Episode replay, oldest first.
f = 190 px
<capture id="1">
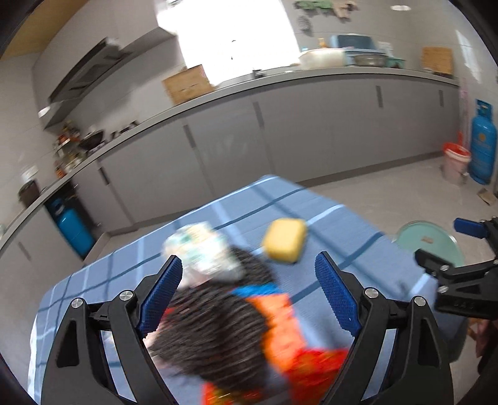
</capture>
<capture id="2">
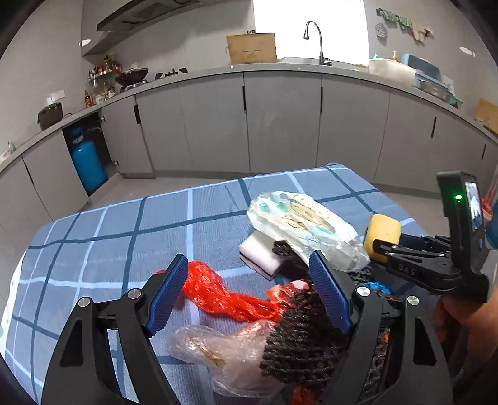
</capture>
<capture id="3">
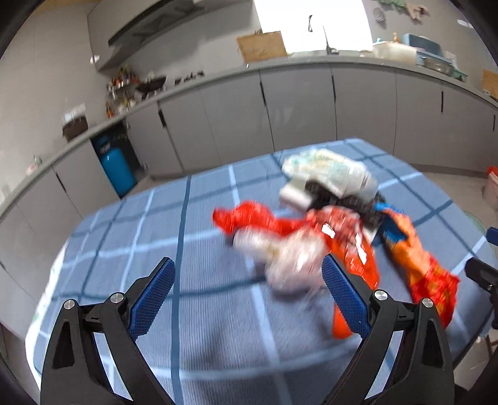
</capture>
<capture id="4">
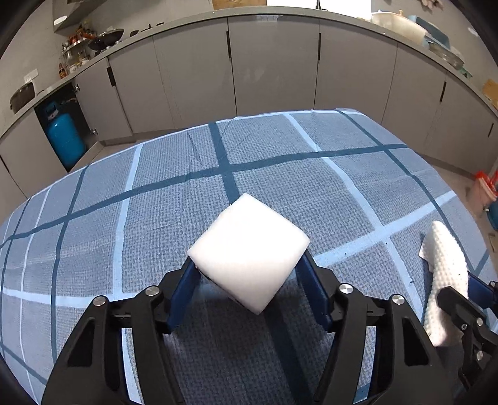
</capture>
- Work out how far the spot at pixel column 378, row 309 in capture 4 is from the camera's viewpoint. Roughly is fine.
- 6cm
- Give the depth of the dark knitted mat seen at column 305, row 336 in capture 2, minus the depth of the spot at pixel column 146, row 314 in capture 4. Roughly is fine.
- 5cm
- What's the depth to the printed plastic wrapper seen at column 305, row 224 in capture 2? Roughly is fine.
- 19cm
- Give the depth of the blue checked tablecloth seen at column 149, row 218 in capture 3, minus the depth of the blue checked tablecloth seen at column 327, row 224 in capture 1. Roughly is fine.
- 7cm
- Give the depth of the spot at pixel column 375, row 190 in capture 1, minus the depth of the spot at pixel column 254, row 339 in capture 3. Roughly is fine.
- 88cm
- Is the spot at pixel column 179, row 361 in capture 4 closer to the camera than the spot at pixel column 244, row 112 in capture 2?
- Yes
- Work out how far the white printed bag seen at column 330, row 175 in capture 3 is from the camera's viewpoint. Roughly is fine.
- 22cm
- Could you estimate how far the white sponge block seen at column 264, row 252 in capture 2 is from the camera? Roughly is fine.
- 22cm
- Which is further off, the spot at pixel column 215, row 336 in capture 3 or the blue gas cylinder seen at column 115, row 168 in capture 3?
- The blue gas cylinder seen at column 115, row 168 in capture 3
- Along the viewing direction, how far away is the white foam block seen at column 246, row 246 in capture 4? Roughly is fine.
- 10cm
